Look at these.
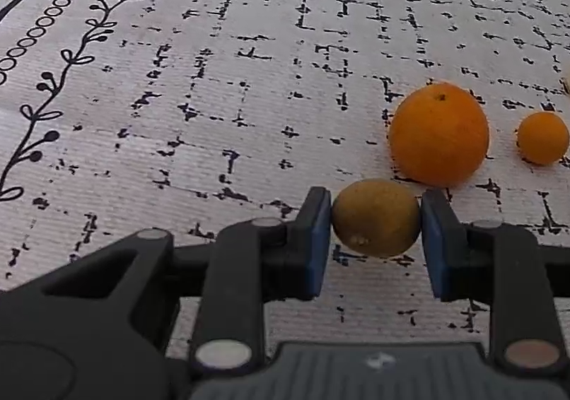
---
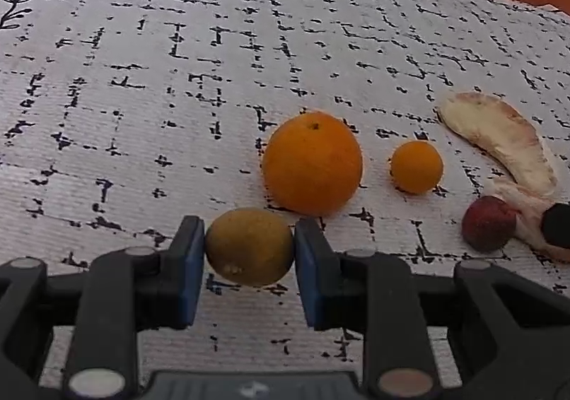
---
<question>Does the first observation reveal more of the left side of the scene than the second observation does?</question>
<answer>yes</answer>
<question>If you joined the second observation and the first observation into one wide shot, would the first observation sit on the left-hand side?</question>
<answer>yes</answer>
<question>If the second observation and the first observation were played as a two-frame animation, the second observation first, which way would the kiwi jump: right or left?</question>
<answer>right</answer>
